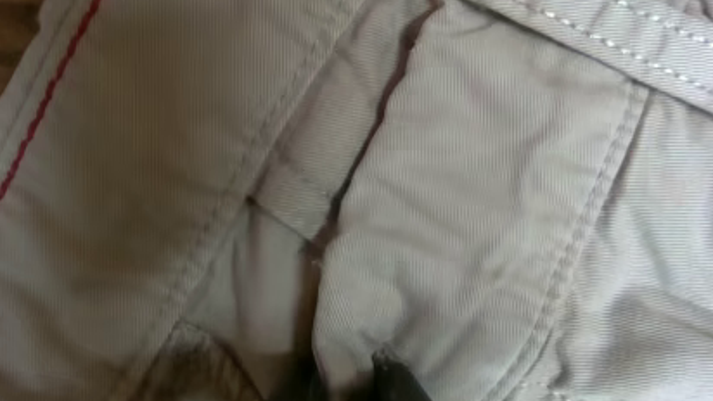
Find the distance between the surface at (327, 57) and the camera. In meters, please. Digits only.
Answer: 0.091
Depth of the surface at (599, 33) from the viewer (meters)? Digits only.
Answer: 0.094
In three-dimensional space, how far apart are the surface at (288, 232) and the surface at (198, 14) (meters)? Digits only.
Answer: 0.037
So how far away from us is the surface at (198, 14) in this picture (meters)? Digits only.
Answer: 0.087
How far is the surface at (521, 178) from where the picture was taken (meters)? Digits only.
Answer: 0.094
